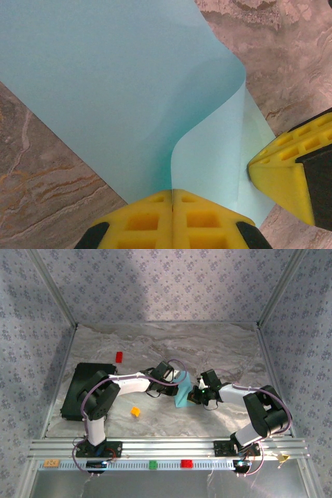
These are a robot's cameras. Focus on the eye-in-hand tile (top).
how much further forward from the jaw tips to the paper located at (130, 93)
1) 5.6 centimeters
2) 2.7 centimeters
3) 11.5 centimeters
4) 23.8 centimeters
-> 2
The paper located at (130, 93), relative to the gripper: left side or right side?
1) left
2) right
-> 1
